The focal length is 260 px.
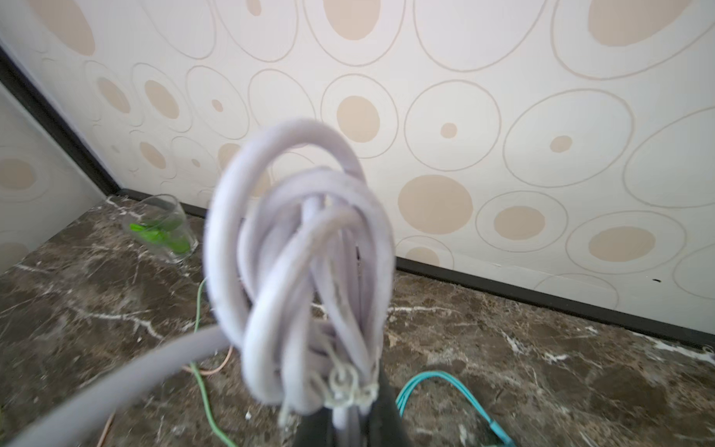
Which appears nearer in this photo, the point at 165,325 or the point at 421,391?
the point at 421,391

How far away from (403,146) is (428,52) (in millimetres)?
102

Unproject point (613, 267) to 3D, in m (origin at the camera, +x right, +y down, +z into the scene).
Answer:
(0.335, 0.055, 0.349)

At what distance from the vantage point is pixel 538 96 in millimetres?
257

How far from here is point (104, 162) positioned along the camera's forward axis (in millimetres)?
598

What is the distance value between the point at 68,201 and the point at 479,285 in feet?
2.928

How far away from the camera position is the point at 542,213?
335mm

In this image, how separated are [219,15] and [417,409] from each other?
19.07 inches

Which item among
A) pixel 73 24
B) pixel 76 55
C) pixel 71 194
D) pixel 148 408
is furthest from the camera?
pixel 71 194

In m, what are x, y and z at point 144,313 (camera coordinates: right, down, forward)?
(-0.333, 0.131, 0.396)

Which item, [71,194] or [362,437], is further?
[71,194]

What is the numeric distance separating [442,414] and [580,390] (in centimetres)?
16.5

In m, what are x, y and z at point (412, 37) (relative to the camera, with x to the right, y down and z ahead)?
(0.053, -0.169, 0.257)

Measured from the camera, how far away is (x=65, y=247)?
49.7 centimetres

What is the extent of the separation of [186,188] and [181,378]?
37.5 cm

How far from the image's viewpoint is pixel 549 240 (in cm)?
35.6

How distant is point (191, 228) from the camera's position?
468 millimetres

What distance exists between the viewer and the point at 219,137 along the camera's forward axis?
433mm

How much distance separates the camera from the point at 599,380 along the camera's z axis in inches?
12.32

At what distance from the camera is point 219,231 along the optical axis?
0.054 meters

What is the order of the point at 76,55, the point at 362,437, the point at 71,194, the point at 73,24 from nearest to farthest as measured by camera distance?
1. the point at 362,437
2. the point at 73,24
3. the point at 76,55
4. the point at 71,194

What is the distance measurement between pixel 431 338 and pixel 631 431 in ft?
0.697
